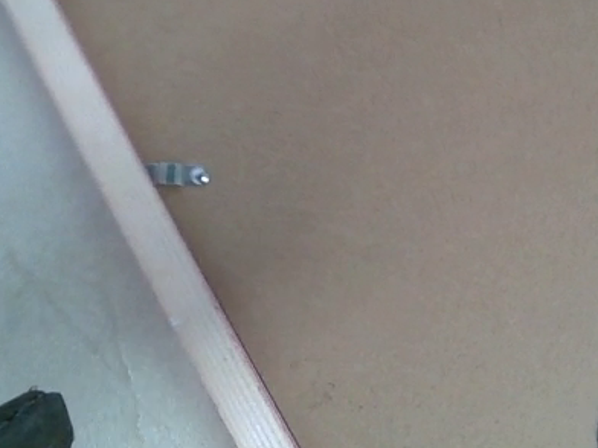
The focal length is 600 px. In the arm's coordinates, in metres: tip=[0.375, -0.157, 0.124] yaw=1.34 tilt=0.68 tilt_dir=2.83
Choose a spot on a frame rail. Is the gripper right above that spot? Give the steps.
Frame rail: at (156, 249)
Spot straight below the gripper: (315, 390)
Gap right in the image ≈ -0.052 m
Gap up in the image ≈ 0.044 m
Image right, in the arm's axes = (cos(yaw), sin(yaw)) = (cos(1.34), sin(1.34)) = (0.229, 0.973)
Image up, in the arm's axes = (-sin(yaw), cos(yaw)) = (-0.973, 0.229)
Move = gap right * image right + gap up * image up = -0.052 * (0.229, 0.973) + 0.044 * (-0.973, 0.229) = (-0.055, -0.041) m
New position = tip + move = (0.375, -0.157) + (-0.055, -0.041) = (0.320, -0.198) m
Length of the move = sqrt((-0.055)^2 + (-0.041)^2) = 0.069 m
Lined up (within 0.02 m)? 0.069 >= 0.02, so no
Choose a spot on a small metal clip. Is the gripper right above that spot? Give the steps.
Small metal clip: at (177, 174)
Spot straight below the gripper: (315, 390)
Gap right in the image ≈ -0.048 m
Gap up in the image ≈ 0.072 m
Image right, in the arm's axes = (cos(yaw), sin(yaw)) = (cos(1.34), sin(1.34)) = (0.229, 0.973)
Image up, in the arm's axes = (-sin(yaw), cos(yaw)) = (-0.973, 0.229)
Move = gap right * image right + gap up * image up = -0.048 * (0.229, 0.973) + 0.072 * (-0.973, 0.229) = (-0.081, -0.030) m
New position = tip + move = (0.375, -0.157) + (-0.081, -0.030) = (0.294, -0.187) m
Length of the move = sqrt((-0.081)^2 + (-0.030)^2) = 0.086 m
Lined up (within 0.02 m)? 0.086 >= 0.02, so no
